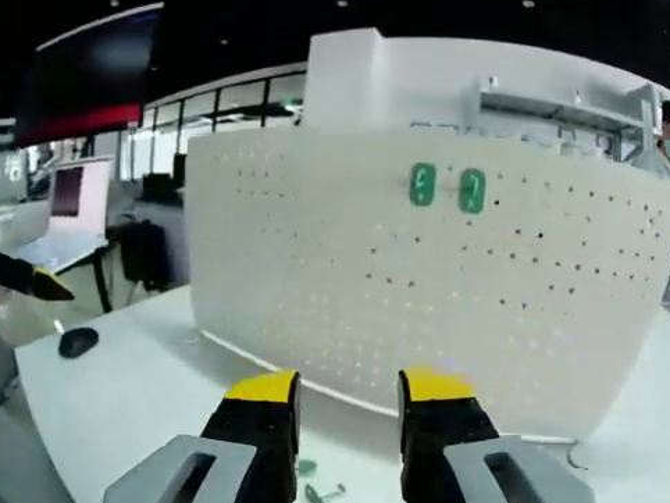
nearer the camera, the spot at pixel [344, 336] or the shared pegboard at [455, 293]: shared pegboard at [455, 293]
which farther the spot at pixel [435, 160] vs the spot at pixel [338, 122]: spot at pixel [338, 122]
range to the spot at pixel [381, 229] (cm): 32.0
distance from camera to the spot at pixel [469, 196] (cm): 26.9
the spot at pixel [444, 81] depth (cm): 231.0
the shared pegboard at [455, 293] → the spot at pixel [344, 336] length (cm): 15.5
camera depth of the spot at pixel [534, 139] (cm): 161.8
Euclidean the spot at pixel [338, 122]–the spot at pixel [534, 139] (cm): 175.4
